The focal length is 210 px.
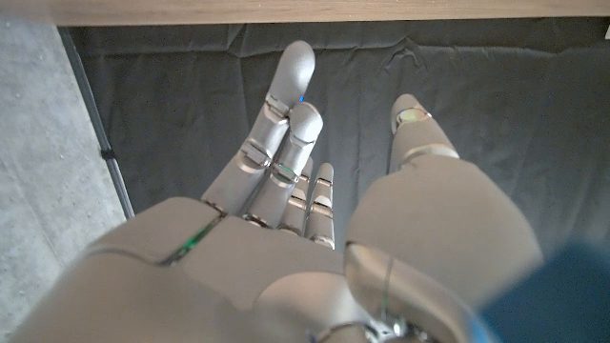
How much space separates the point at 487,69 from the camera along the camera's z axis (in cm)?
52.9

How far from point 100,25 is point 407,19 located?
648 mm

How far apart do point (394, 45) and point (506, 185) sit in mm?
514

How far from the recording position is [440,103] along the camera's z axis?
1.803 feet

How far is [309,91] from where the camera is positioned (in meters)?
0.523

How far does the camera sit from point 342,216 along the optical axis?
645mm

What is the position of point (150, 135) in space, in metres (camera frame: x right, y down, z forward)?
(-0.399, -0.101, 0.536)

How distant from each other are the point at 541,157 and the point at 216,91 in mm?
906

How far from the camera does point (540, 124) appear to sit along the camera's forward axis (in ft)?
1.908

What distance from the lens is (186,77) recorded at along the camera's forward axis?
494 millimetres

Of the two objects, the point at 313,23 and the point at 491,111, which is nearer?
the point at 313,23

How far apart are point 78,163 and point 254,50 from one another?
1.564 feet

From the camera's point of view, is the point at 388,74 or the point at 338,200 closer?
the point at 388,74

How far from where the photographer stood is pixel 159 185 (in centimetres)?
57.9

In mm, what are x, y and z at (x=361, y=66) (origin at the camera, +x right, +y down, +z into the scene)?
(128, -250, 511)

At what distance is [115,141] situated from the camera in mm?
538

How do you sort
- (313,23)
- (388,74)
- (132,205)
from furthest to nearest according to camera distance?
(132,205) → (388,74) → (313,23)

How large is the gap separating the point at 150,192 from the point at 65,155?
0.572 feet

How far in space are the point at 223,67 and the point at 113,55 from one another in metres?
0.239

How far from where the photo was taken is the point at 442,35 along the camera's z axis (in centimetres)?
50.0

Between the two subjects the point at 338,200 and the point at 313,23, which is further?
the point at 338,200

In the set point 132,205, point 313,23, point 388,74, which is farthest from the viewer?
point 132,205

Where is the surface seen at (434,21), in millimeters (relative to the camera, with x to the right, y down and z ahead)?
(289, -336, 490)
